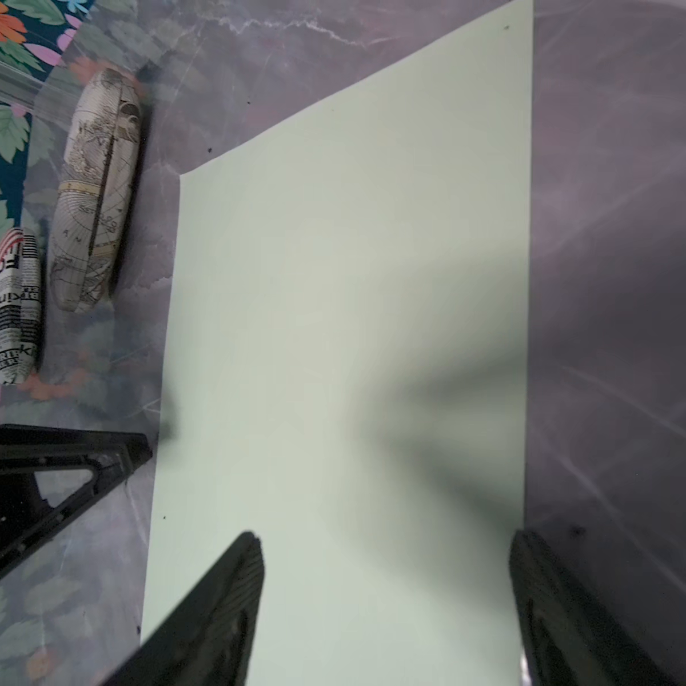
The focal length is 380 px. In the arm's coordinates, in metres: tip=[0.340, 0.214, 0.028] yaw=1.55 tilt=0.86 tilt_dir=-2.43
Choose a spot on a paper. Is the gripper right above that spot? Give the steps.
Paper: at (345, 401)
Going straight down, the gripper lands at: (422, 530)
Offset right in the picture ≈ -0.030 m
Offset up in the picture ≈ 0.033 m
Picture right, in the arm's axes = (cos(yaw), sin(yaw)) = (cos(1.55), sin(1.55)) = (0.021, 1.000)
Picture up, in the arm's axes = (-sin(yaw), cos(yaw)) = (-1.000, 0.021)
Move = offset right × picture right + offset up × picture up = -0.030 × (0.021, 1.000) + 0.033 × (-1.000, 0.021) = (-0.034, -0.029) m
New position = tip + move = (0.340, 0.214) + (-0.034, -0.029) = (0.306, 0.185) m
Distance to move = √((-0.034)² + (-0.029)²) = 0.045 m
Lined up (within 0.02 m)? 0.045 ≥ 0.02, so no
